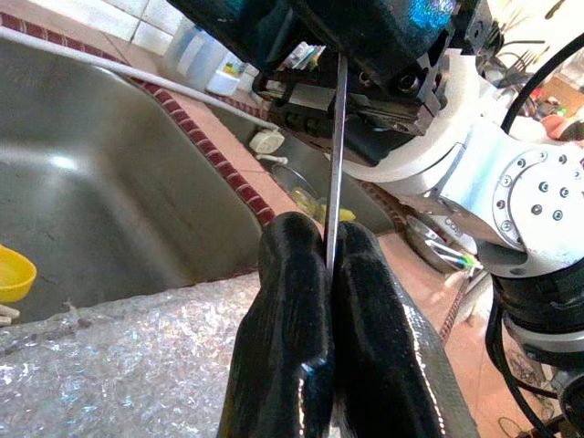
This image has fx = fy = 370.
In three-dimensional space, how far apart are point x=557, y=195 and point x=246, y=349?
18.1 cm
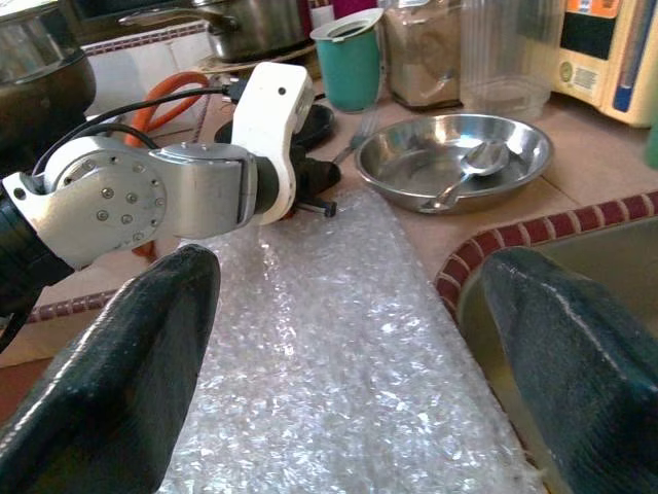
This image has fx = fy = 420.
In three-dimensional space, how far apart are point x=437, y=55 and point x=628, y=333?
46.3 cm
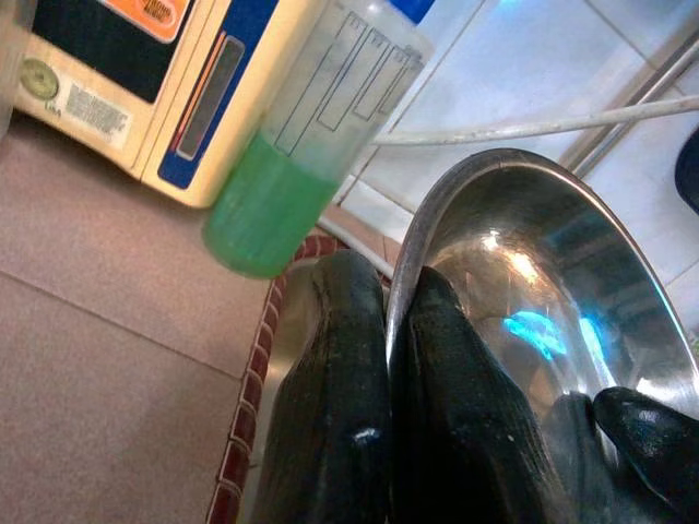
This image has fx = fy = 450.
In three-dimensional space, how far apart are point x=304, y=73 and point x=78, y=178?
14.3 cm
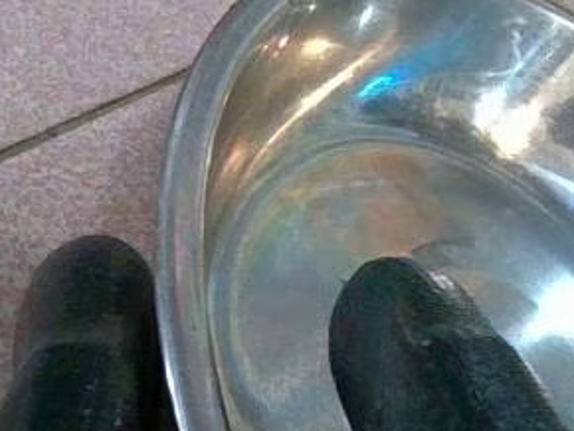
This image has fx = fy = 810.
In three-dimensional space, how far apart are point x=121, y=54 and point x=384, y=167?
5.9 cm
